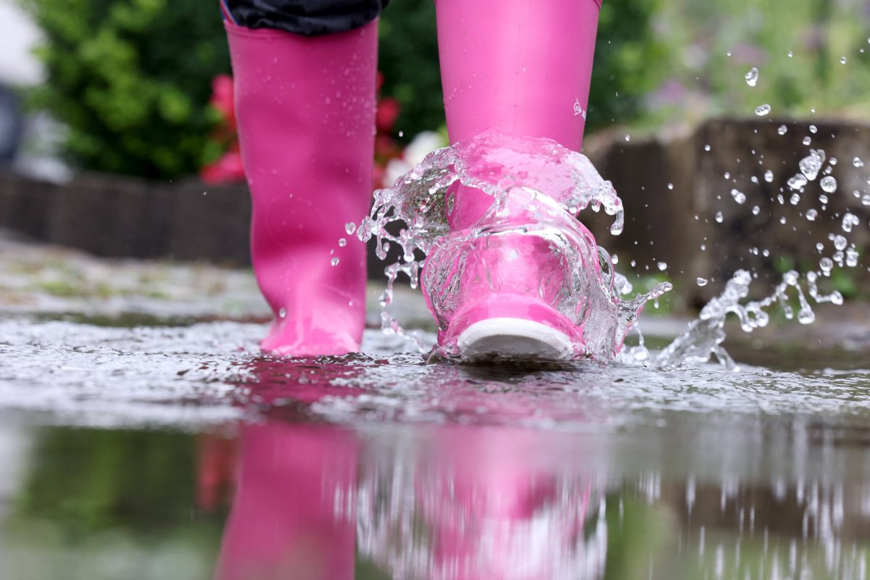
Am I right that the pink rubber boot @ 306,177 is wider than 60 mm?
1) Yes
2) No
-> 1
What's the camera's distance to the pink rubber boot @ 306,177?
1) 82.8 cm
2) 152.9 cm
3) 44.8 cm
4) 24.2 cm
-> 2
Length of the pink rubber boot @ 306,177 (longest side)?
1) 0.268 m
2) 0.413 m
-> 1
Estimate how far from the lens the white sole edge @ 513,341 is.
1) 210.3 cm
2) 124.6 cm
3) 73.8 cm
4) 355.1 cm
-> 2
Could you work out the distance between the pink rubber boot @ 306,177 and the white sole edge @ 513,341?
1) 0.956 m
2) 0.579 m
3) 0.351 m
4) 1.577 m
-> 3
